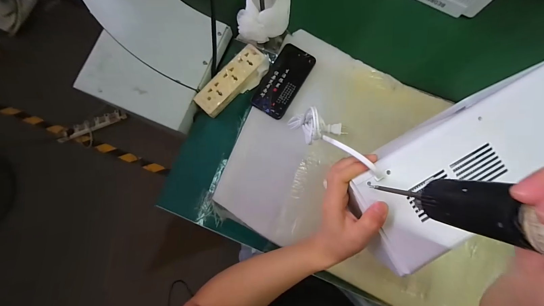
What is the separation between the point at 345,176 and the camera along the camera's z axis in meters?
0.296

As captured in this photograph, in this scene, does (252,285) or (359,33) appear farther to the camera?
(359,33)

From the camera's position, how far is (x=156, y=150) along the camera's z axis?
4.383 ft

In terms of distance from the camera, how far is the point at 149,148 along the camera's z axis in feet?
4.311

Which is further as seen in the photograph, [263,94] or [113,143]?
[113,143]

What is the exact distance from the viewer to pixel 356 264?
17.76 inches

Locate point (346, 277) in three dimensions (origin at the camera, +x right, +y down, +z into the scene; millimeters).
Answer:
(141, 236, 454)

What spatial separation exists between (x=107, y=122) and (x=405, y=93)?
1.426 meters

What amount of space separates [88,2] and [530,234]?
2.428 ft

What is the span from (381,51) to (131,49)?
667mm

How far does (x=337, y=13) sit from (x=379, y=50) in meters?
0.172

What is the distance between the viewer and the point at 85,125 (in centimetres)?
127.7

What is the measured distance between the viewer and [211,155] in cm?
50.5

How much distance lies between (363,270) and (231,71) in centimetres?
46.8

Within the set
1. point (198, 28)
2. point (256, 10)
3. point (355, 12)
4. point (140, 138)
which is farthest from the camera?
point (140, 138)

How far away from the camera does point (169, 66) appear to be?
59.2 cm

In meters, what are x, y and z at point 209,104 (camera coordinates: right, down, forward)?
(-0.126, -0.099, 0.487)

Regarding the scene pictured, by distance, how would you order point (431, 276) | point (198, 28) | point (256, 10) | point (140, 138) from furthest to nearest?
point (140, 138) > point (198, 28) > point (431, 276) > point (256, 10)

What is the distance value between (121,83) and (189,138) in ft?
0.570

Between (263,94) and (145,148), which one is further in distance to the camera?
(145,148)

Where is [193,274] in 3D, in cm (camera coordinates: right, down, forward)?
(-23.0, 35.5, 70.1)

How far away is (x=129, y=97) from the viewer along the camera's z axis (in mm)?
482

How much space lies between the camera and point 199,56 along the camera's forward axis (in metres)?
0.653
